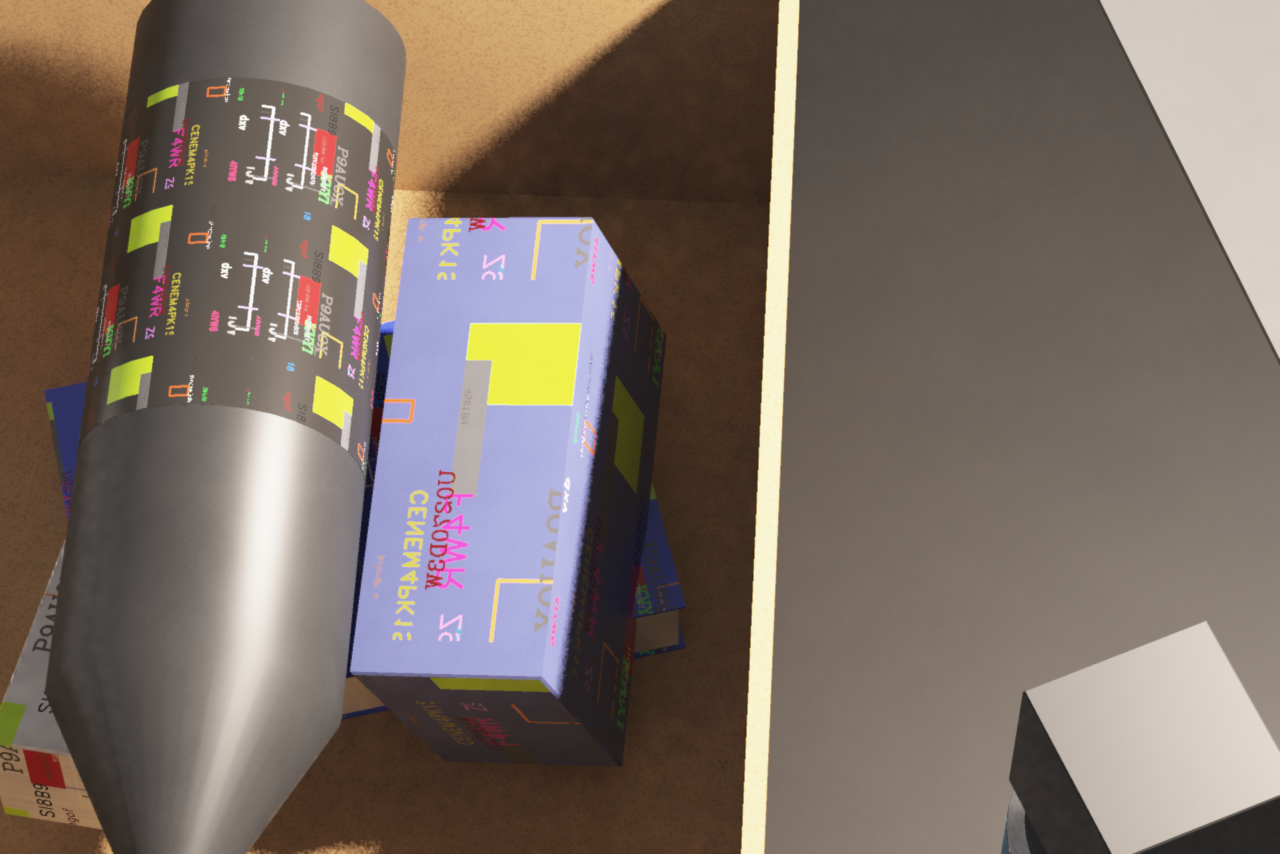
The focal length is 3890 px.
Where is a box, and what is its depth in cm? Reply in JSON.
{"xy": [511, 493], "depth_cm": 118.3}
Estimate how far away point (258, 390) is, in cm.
115.6
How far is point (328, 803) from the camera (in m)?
1.257
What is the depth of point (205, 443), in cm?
114.5
